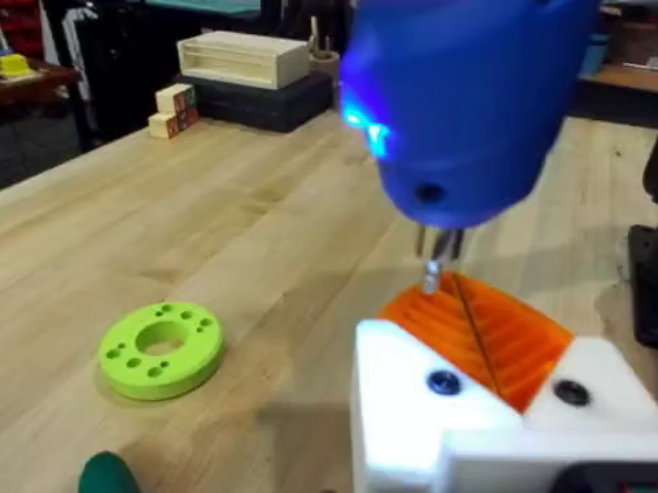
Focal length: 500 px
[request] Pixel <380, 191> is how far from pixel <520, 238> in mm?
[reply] 179 millimeters
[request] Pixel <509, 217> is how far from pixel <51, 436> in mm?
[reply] 489 millimeters
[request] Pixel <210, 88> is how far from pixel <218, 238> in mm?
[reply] 372 millimeters
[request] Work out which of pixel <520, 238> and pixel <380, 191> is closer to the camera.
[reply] Pixel <520, 238>
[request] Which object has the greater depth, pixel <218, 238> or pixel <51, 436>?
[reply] Pixel <218, 238>
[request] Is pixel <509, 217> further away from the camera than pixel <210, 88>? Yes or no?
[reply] No
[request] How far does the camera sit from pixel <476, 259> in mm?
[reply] 504 millimeters
